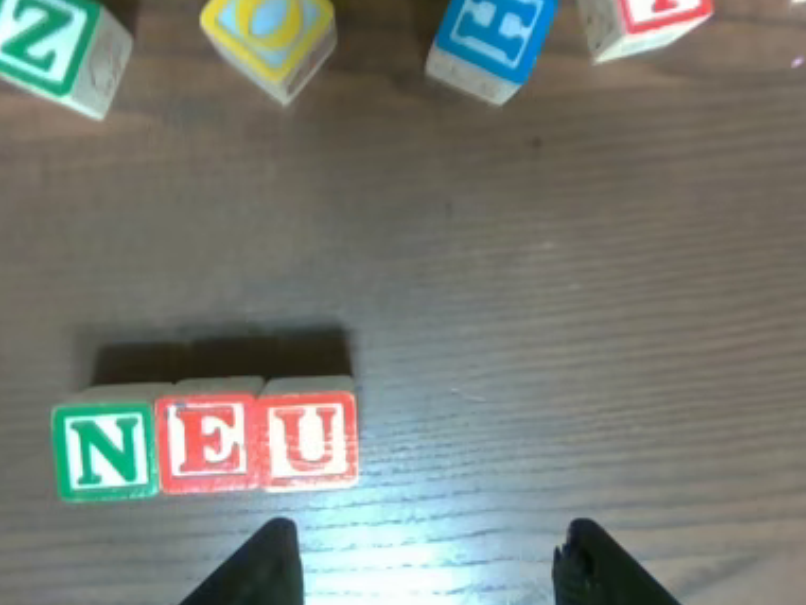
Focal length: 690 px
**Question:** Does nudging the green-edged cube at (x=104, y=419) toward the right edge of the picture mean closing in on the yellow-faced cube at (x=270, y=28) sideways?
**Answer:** Yes

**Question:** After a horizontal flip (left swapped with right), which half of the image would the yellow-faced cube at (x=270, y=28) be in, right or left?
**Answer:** Right

